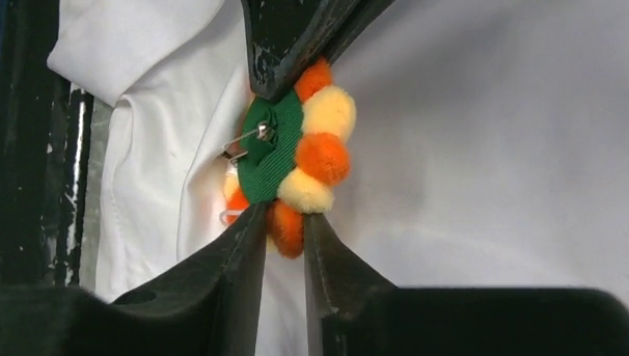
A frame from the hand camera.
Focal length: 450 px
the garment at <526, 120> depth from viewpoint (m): 0.184
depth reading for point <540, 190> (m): 0.180
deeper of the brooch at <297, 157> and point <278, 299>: point <278, 299>
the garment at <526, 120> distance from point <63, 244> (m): 0.226
